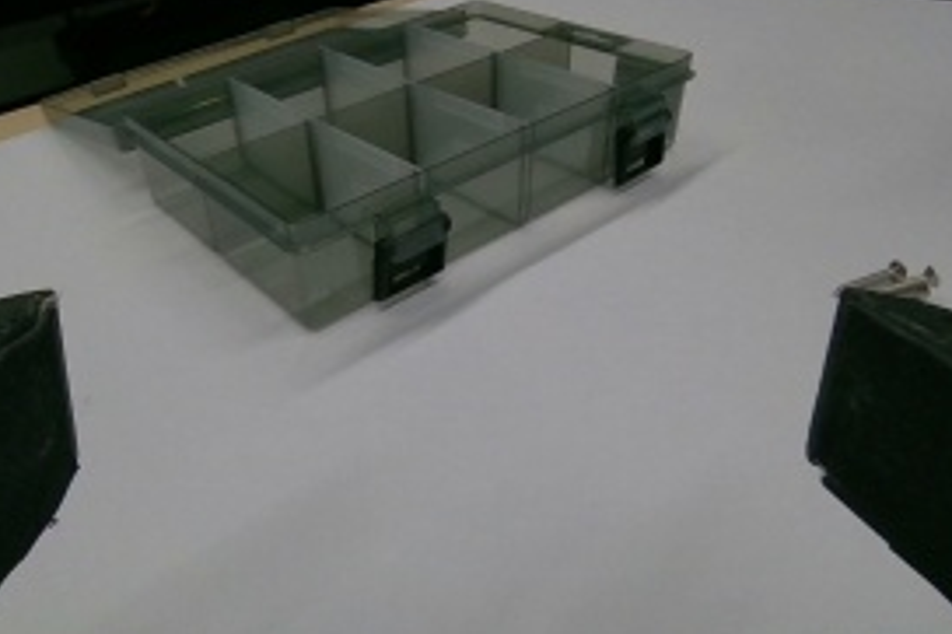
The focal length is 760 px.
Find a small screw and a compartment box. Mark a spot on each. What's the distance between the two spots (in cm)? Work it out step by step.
Small screw: pixel (897, 271), depth ~ 24.6 cm
Compartment box: pixel (358, 145), depth ~ 26.4 cm
Offset in the image plane ~ 18.2 cm
Depth offset = 26.4 - 24.6 = 1.8 cm
Distance = sqrt(offset in the image plane**2 + depth offset**2) = sqrt(18.2**2 + 1.8**2) = 18.3 cm
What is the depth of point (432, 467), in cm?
19.8
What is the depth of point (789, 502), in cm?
18.2
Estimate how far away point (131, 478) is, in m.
0.201
